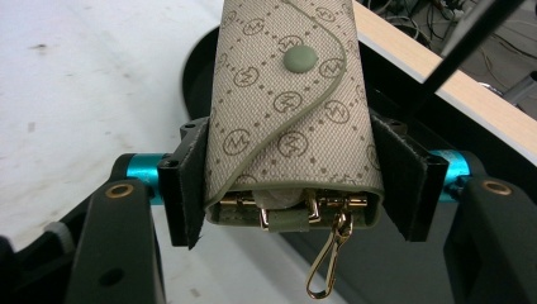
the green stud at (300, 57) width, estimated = 1 centimeter.
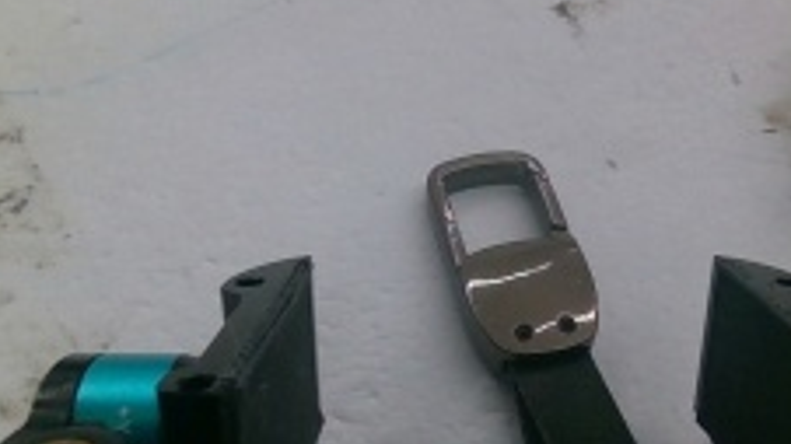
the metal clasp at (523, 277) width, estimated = 2 centimeters.
